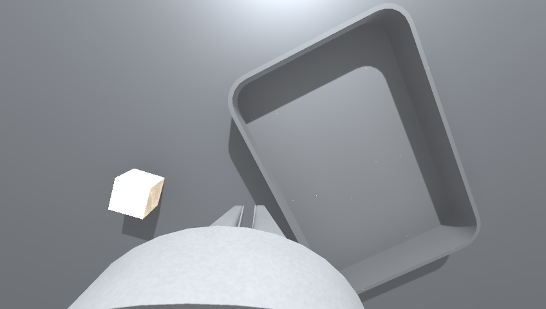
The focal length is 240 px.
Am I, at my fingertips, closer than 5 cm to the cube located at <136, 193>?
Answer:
No.
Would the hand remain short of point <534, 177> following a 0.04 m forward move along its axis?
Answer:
Yes.
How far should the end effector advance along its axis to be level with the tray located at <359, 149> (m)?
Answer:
About 0.064 m.
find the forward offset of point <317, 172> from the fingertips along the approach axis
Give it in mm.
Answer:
About 64 mm.
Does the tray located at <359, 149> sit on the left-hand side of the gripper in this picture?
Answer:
No.
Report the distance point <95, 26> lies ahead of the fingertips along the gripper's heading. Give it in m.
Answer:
About 0.067 m.
